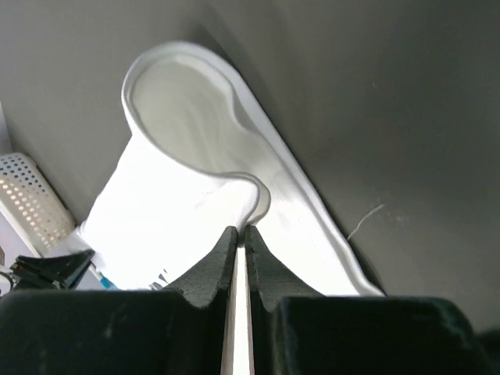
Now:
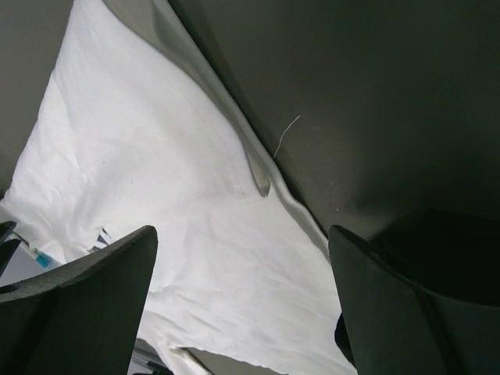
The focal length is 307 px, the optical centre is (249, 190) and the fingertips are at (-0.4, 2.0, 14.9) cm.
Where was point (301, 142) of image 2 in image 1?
[382, 229]
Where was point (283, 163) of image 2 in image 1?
[358, 243]
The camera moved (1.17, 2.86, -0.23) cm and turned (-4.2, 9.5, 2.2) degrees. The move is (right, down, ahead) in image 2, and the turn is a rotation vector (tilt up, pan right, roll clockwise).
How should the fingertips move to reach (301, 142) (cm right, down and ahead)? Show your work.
Match in image 1: (382, 229)
Lens distortion: small
Without the rotation = (382, 229) rotated by (4.2, -9.5, -2.2) degrees = (325, 201)
Disparity in y = 201 - 142 = 59 px
Pixels from centre = 201 - 190 = 11 px
Depth = (focal length * move down - pixels from centre * move ahead) / disparity = (307 * 2.86 - 11 * (-0.23)) / 59 = (878.02 - (-2.53)) / 59 = 880.55 / 59 = 14.9 cm
Right of the camera = (x - centre x) * depth / focal length = (301 - 249) * 14.9 / 307 = 2.5 cm
Down from the camera = (y - centre y) * depth / focal length = (142 - 190) * 14.9 / 307 = -2.3 cm
Offset = (right, down, depth) - fingertips = (2.5, -2.3, 14.9) - (-0.4, 2.0, 14.9) = (2.9, -4.3, 0.0) cm
Between the fingers? no
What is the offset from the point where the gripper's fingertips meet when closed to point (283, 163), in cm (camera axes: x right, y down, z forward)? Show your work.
Match in image 1: (358, 243)
Lens distortion: small
Without the rotation = (358, 243) rotated by (4.2, -9.5, -2.2) degrees = (304, 215)
Disparity in y = 215 - 163 = 52 px
Pixels from centre = 215 - 190 = 25 px
Depth = (focal length * move down - pixels from centre * move ahead) / disparity = (307 * 2.86 - 25 * (-0.23)) / 52 = (878.02 - (-5.75)) / 52 = 883.77 / 52 = 17.0 cm
Right of the camera = (x - centre x) * depth / focal length = (283 - 249) * 17.0 / 307 = 1.9 cm
Down from the camera = (y - centre y) * depth / focal length = (163 - 190) * 17.0 / 307 = -1.5 cm
Offset = (right, down, depth) - fingertips = (1.9, -1.5, 17.0) - (-0.4, 2.0, 14.9) = (2.3, -3.5, 2.1) cm
Between the fingers? no
